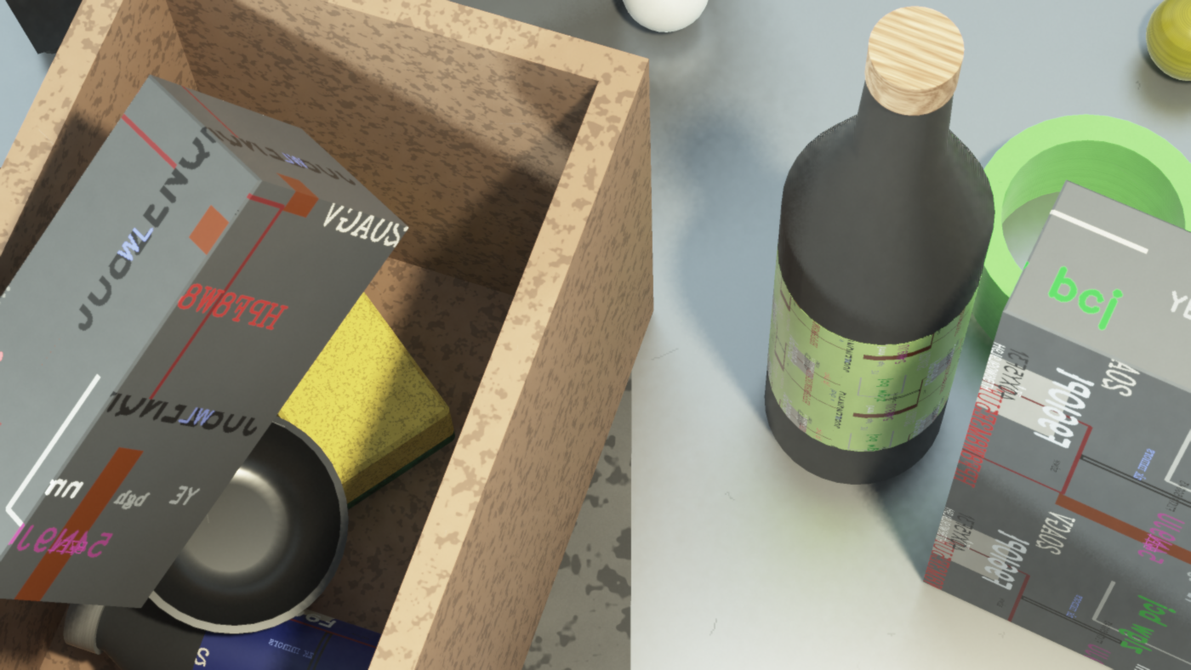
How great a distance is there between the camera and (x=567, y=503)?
1.02m

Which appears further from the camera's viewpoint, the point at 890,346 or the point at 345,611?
the point at 345,611

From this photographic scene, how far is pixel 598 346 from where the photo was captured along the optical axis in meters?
0.97

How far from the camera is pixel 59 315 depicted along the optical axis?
809 millimetres

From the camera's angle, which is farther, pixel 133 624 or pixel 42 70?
pixel 42 70

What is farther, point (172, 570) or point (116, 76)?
point (172, 570)

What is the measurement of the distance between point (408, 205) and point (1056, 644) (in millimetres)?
319

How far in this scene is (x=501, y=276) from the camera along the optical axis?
1.08 metres

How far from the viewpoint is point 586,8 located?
1155mm

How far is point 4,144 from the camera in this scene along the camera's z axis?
3.726ft

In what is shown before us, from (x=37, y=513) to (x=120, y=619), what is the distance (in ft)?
0.66

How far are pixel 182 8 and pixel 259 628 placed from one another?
9.35 inches

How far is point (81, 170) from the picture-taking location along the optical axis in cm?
91.7

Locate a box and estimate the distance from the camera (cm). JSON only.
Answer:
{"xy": [166, 336], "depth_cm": 79.4}

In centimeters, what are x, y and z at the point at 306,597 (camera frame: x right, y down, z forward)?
(-11.2, 10.2, 98.2)

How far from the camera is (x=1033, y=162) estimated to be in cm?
107.1

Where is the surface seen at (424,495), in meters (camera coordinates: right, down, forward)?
(-0.072, 0.067, 1.061)

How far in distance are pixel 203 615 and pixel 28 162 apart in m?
0.20
